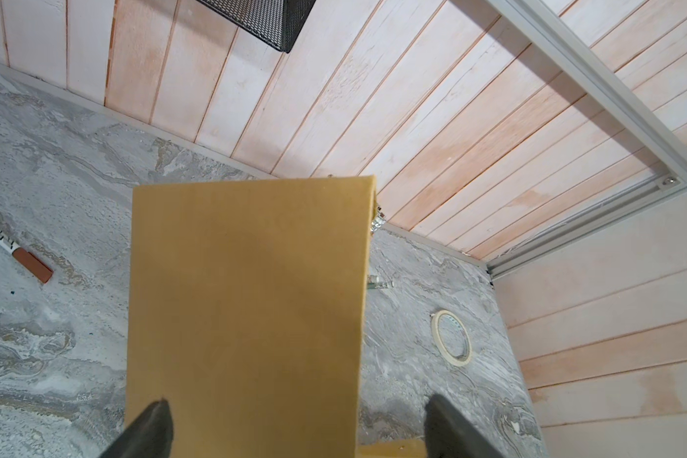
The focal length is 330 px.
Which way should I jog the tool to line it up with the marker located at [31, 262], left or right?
left

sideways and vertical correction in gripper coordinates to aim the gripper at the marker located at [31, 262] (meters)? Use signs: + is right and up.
-0.268, -0.095

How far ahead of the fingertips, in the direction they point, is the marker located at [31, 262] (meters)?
0.219

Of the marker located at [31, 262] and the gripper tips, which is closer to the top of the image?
the marker located at [31, 262]

